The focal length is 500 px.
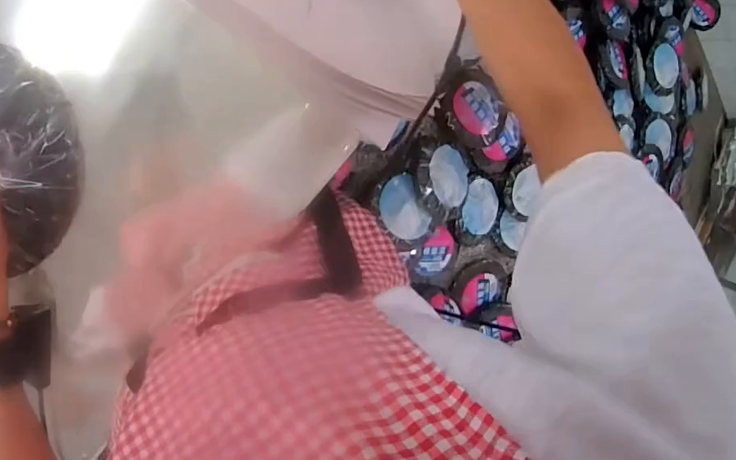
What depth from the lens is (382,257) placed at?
476mm

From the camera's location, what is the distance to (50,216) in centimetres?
32.4

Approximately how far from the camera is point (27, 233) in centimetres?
31.5

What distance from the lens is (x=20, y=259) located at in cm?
31.8

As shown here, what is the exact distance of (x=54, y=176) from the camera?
31.6cm

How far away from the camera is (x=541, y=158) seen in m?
0.30

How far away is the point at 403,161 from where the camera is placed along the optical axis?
1223 millimetres

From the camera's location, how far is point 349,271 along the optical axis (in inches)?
16.74
